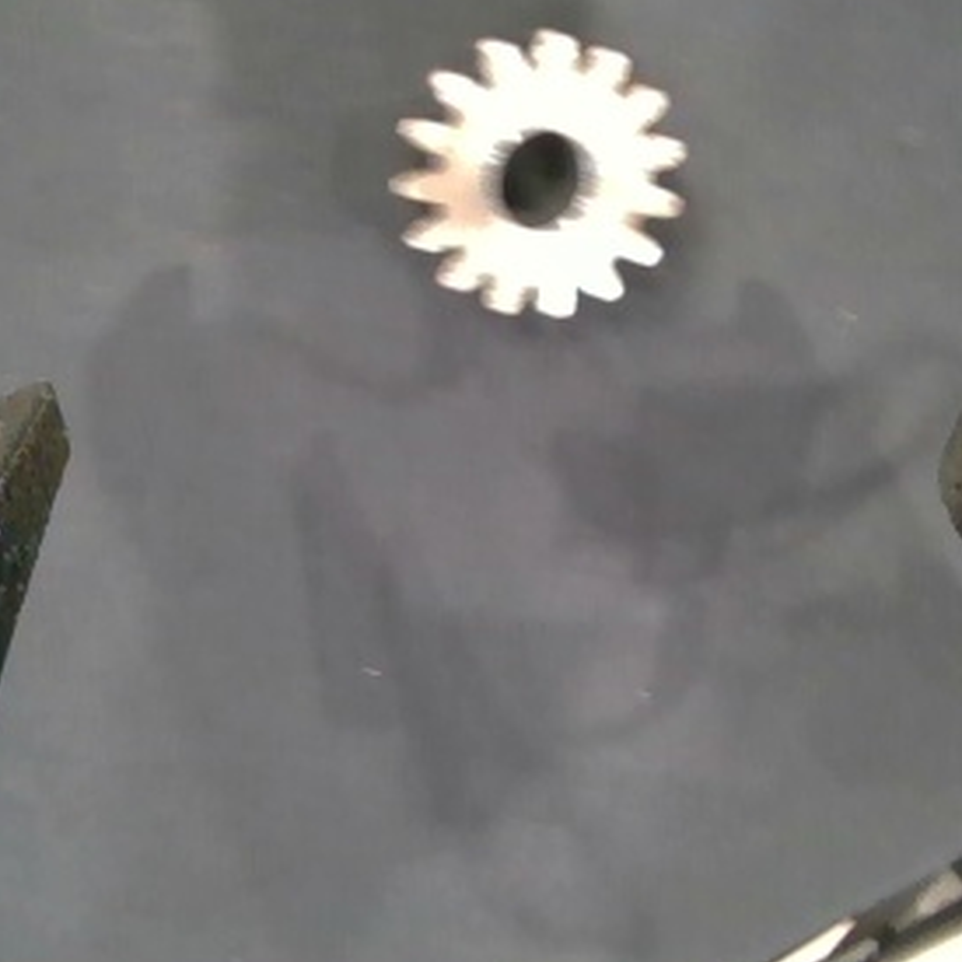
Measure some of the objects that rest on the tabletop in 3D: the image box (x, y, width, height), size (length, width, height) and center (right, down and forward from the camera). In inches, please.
- metal gear: [392, 31, 294, 287], [1.6, 1.6, 1.0], [0.3, -2.0, 7.1] in

